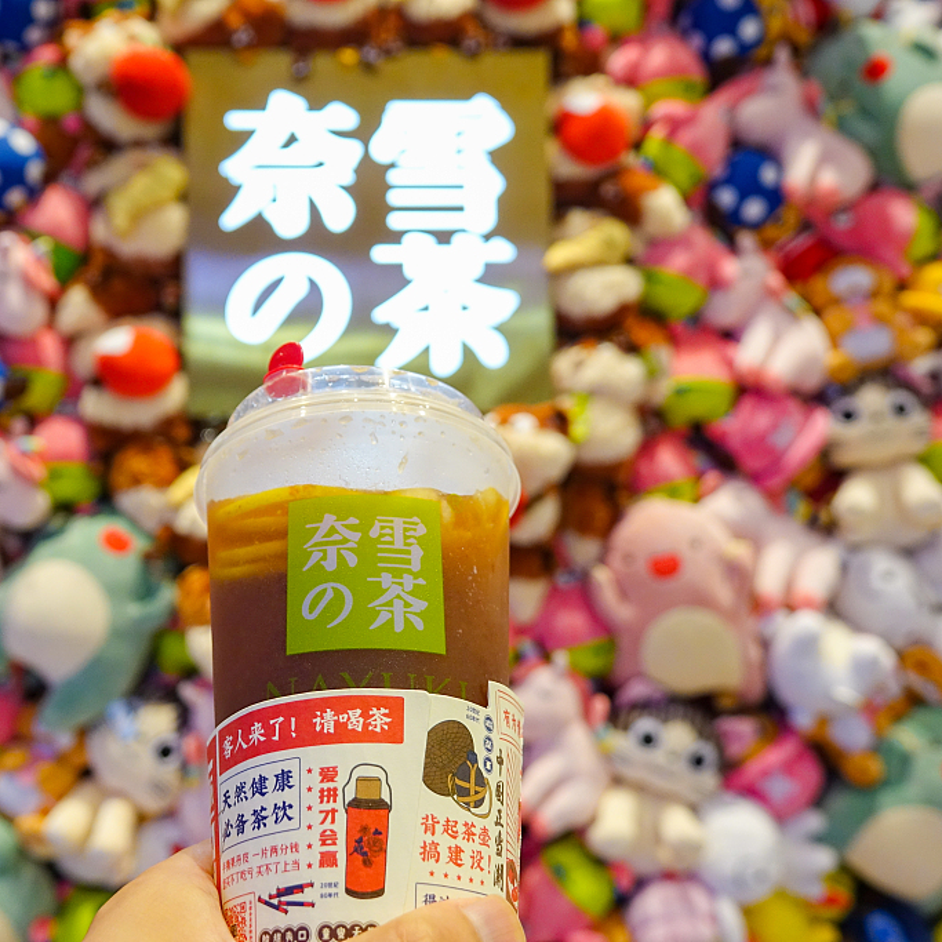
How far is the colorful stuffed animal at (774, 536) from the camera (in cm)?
144.0
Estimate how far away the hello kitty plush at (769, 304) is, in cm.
137.0
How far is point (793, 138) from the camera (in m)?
1.337
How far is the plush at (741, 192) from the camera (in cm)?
144.0
